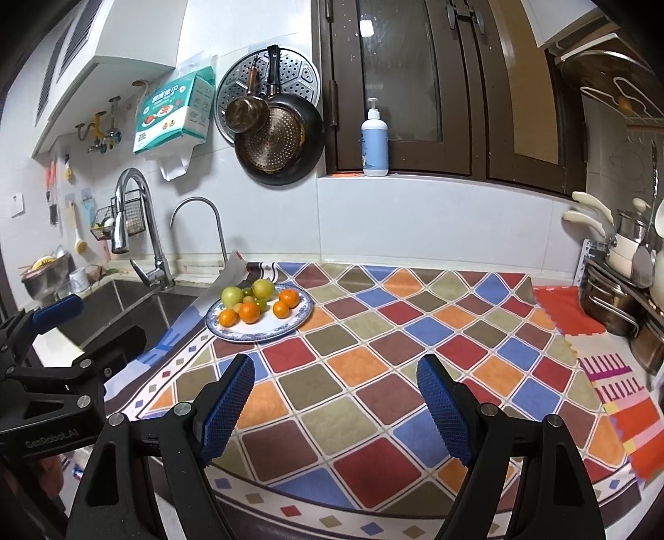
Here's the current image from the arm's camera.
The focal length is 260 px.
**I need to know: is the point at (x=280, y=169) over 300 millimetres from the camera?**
Yes

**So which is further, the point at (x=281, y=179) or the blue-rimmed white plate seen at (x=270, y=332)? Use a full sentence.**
Of the point at (x=281, y=179) and the blue-rimmed white plate seen at (x=270, y=332), the one sitting further away is the point at (x=281, y=179).

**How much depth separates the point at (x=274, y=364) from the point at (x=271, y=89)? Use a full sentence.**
The range offset of the point at (x=271, y=89) beyond the point at (x=274, y=364) is 78 millimetres.

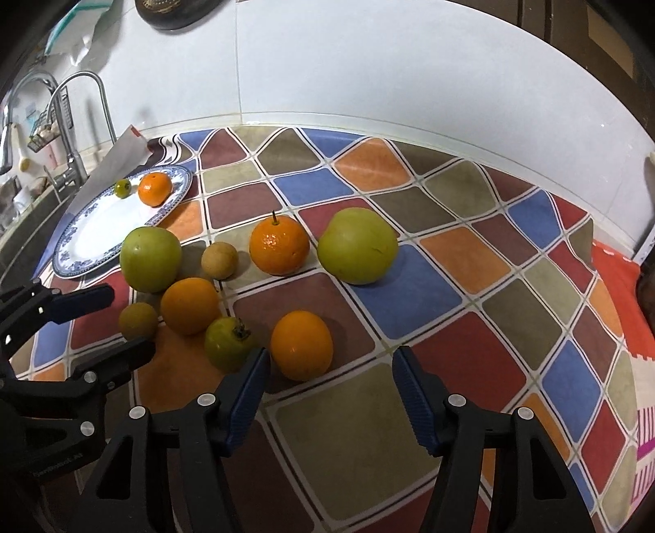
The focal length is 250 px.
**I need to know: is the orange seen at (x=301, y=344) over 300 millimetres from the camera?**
No

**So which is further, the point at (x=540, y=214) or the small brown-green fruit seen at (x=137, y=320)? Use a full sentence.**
Of the point at (x=540, y=214) and the small brown-green fruit seen at (x=137, y=320), the one sitting further away is the point at (x=540, y=214).

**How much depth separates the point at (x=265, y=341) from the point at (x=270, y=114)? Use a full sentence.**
The range offset of the point at (x=270, y=114) beyond the point at (x=265, y=341) is 147 millimetres.

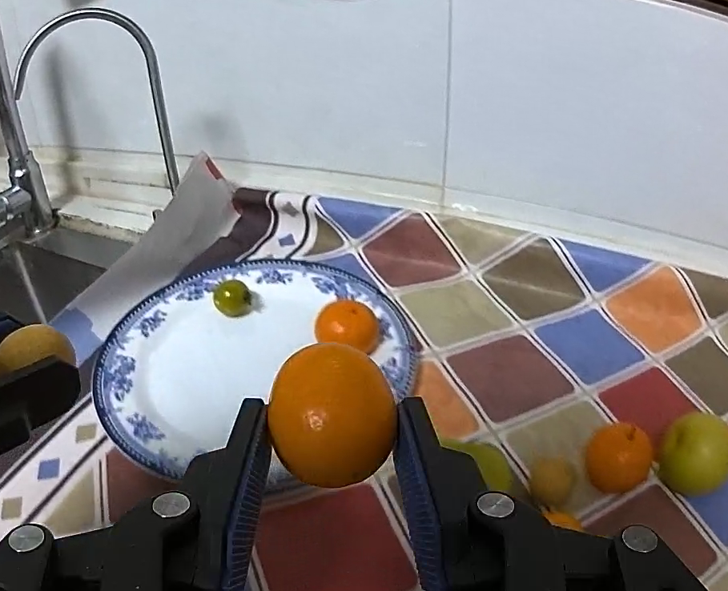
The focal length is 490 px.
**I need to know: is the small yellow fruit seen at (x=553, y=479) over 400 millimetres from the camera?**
No

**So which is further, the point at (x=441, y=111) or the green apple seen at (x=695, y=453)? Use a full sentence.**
Of the point at (x=441, y=111) and the green apple seen at (x=695, y=453), the one sitting further away is the point at (x=441, y=111).

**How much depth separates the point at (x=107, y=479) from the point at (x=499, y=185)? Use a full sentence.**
The range offset of the point at (x=499, y=185) beyond the point at (x=107, y=479) is 157 millimetres.

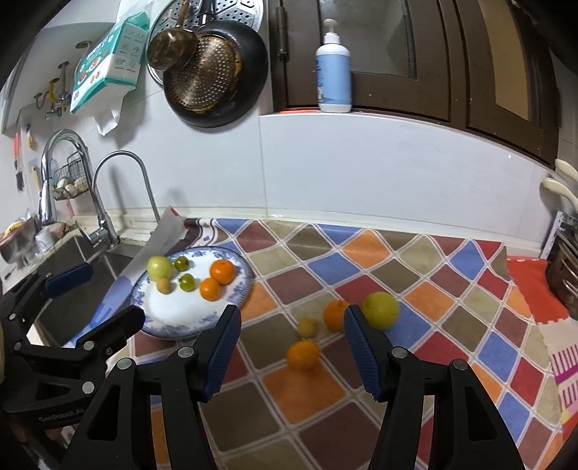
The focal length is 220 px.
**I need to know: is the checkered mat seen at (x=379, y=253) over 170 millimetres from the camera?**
Yes

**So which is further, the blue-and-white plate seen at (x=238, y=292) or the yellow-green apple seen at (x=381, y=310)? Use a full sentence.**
Of the blue-and-white plate seen at (x=238, y=292) and the yellow-green apple seen at (x=381, y=310), the one sitting further away is the blue-and-white plate.

